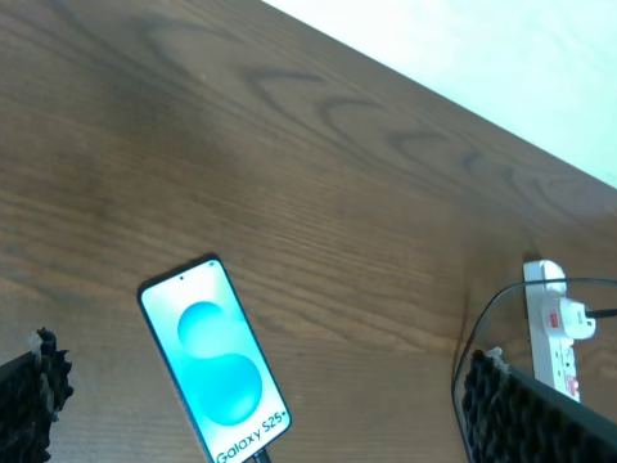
Input: distance gripper fingertips→the phone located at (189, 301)?
Options: 5 cm | 25 cm | 8 cm | 14 cm
Output: 25 cm
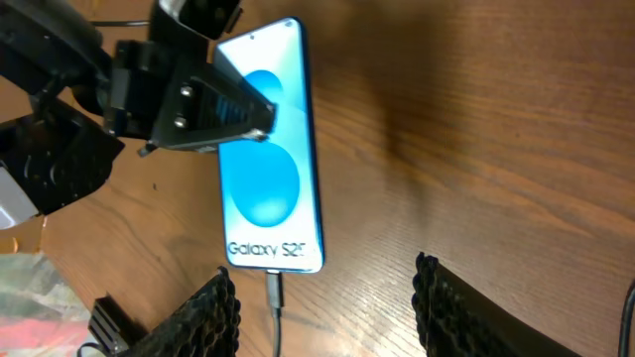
Input: distance gripper fingertips→the phone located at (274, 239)?
Options: 24 cm | 5 cm | 51 cm | 11 cm
Output: 11 cm
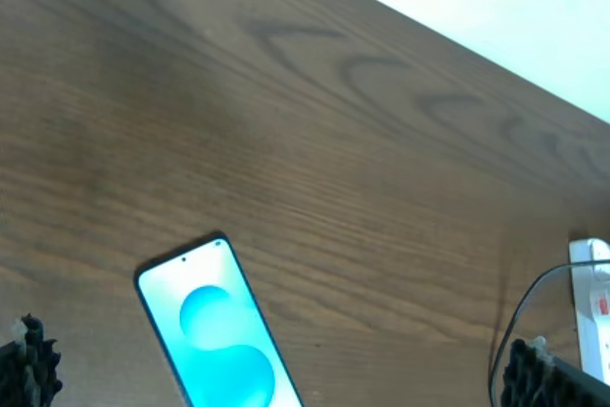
Input: distance gripper fingertips→the phone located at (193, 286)?
Options: 25 cm | 79 cm | 44 cm
Output: 25 cm
